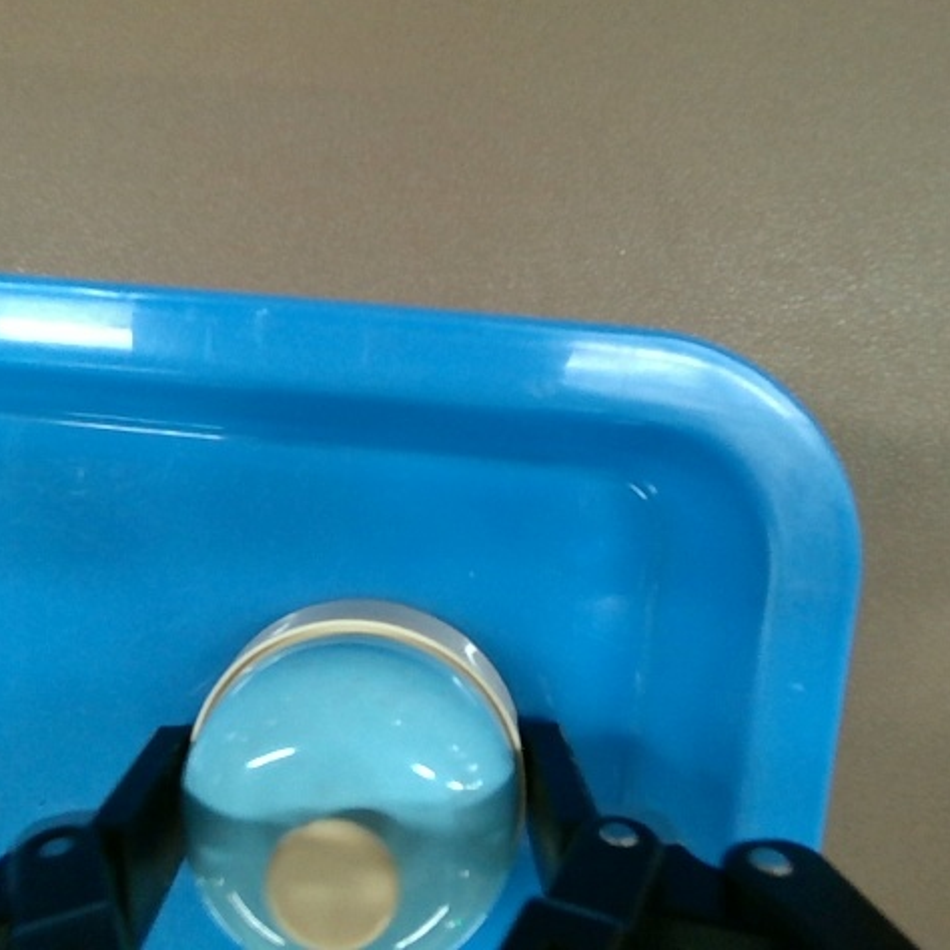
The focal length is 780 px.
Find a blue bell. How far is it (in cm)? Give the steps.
Pixel: (357, 760)
Opposite edges: (185, 775), (524, 775)
Apparent size = 524 − 185 = 339 px
True size ≈ 5.6 cm
Distance = focal length × true size / apparent size = 780 × 5.6 / 339 = 12.9 cm
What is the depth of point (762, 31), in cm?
14.0
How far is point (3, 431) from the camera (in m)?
0.152
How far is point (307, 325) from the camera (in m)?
0.115
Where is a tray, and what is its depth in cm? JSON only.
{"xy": [806, 590], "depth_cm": 11.8}
